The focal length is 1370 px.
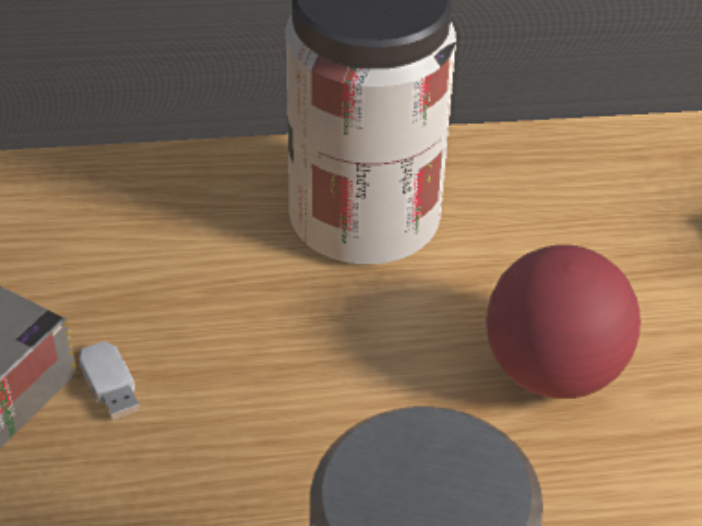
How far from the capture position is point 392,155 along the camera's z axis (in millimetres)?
599

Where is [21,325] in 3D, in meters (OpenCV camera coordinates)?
(-0.133, 0.026, 0.576)

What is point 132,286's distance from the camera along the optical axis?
2.106ft

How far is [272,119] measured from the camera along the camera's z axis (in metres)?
1.06

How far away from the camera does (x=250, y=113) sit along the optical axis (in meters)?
1.05

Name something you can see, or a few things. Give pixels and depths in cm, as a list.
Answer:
- ball [562, 322]: 55.2 cm
- plug [109, 379]: 59.3 cm

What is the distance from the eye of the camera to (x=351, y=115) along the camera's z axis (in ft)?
1.91

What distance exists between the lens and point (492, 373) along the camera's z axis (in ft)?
1.99

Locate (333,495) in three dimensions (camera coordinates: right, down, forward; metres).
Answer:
(-0.005, 0.072, 0.430)

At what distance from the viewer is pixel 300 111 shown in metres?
0.60

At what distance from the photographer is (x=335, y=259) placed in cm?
64.8
